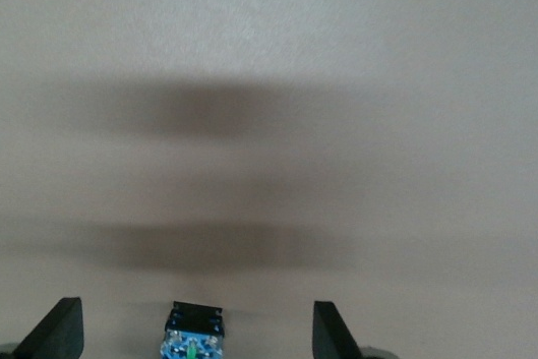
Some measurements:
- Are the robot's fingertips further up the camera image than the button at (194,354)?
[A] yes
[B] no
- [A]
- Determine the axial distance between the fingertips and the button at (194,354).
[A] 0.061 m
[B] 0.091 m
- [A]
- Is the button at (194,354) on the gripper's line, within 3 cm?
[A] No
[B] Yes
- [A]
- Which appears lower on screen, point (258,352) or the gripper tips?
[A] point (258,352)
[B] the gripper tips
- [A]
